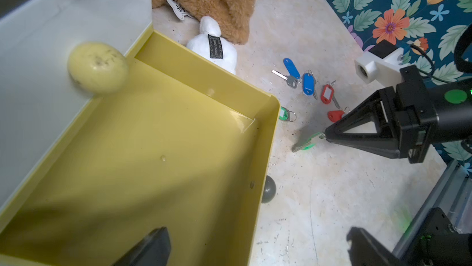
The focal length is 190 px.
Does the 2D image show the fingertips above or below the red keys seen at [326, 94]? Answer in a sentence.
In the 2D image, the fingertips are below the red keys seen at [326, 94].
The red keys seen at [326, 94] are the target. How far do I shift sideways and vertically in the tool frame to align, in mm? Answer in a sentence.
You'd move 130 millimetres right and 28 millimetres down.
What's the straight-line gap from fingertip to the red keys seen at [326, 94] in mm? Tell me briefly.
Something like 339 millimetres.
